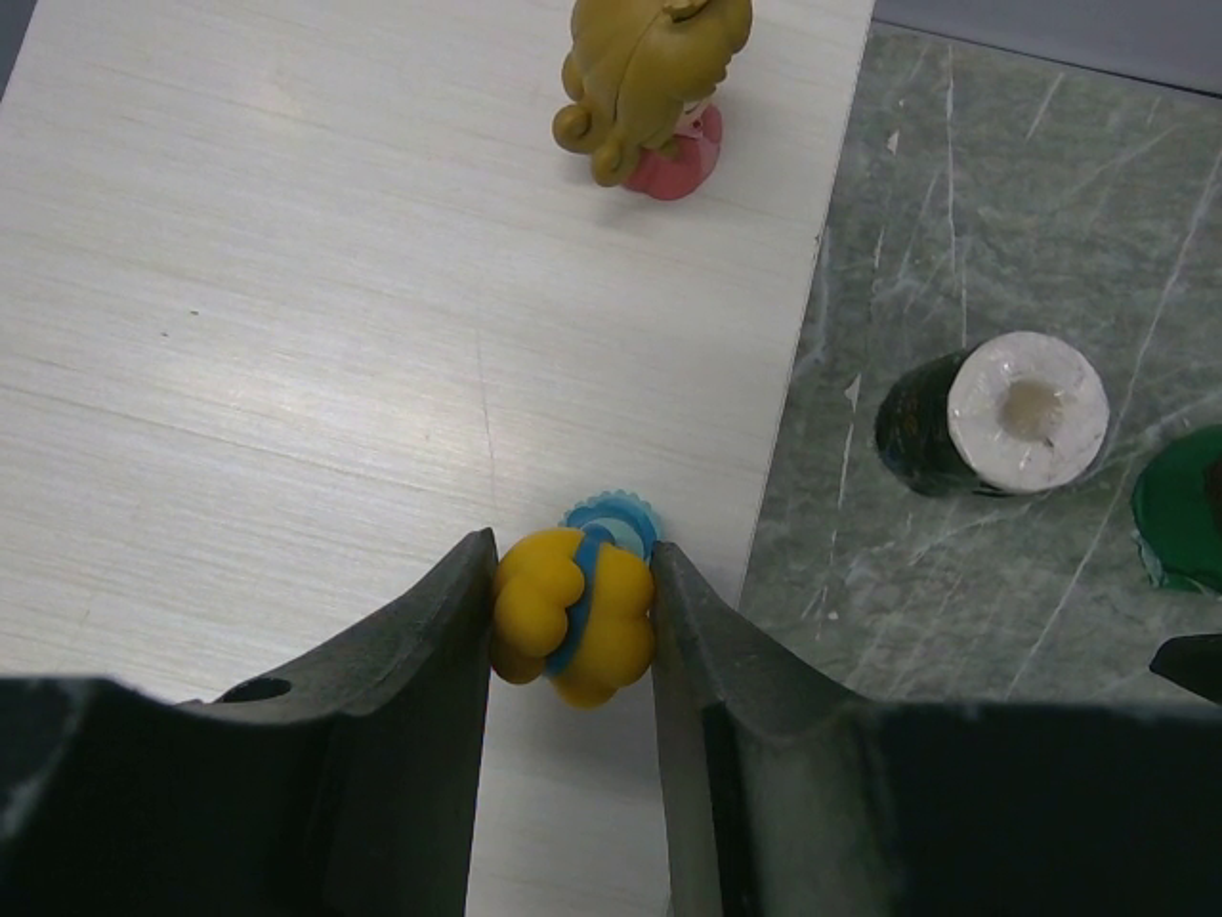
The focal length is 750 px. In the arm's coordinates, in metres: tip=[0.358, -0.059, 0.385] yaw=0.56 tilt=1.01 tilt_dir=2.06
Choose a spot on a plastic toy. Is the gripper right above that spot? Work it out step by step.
Plastic toy: at (575, 583)
Going straight down, the gripper lands at: (578, 552)
Gap right in the picture ≈ -0.002 m
Gap up in the picture ≈ -0.006 m
Picture right, in the arm's axes = (cos(yaw), sin(yaw)) = (cos(0.56), sin(0.56)) = (0.847, 0.531)
Picture up, in the arm's axes = (-sin(yaw), cos(yaw)) = (-0.531, 0.847)
Move = gap right × picture right + gap up × picture up = -0.002 × (0.847, 0.531) + (-0.006) × (-0.531, 0.847) = (0.001, -0.006) m
Goal = tip + move = (0.358, -0.059) + (0.001, -0.006) = (0.359, -0.065) m
Distance to move = √(0.001² + (-0.006)²) = 0.006 m
Lined up (within 0.02 m)? 0.006 < 0.02, so yes
